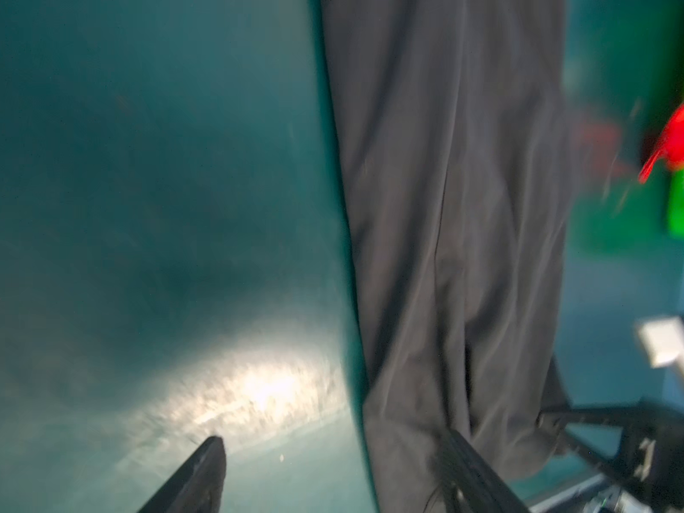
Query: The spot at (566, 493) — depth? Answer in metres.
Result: The camera is 0.344 metres from the spot at (566, 493).
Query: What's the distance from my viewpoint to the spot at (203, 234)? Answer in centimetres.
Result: That's 13.2 centimetres.
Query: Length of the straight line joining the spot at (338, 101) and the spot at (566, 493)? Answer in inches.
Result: The distance is about 18.7 inches.
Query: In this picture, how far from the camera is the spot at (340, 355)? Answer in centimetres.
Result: Estimated at 17.5 centimetres.
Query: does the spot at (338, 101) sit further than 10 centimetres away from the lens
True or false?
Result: True
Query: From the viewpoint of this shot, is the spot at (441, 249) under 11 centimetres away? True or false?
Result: False
